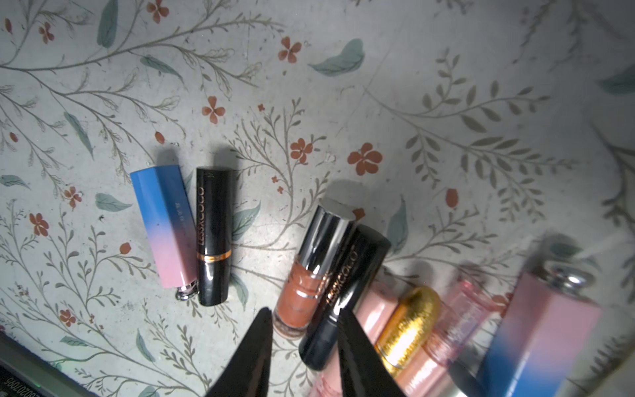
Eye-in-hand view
The lipstick tube near (215, 178) is the target; the vertical direction the pink gloss tube near (380, 302) needs to travel in the image is up.
Left/right direction to push the lipstick tube near (215, 178) to the pink gloss tube near (380, 302): right.
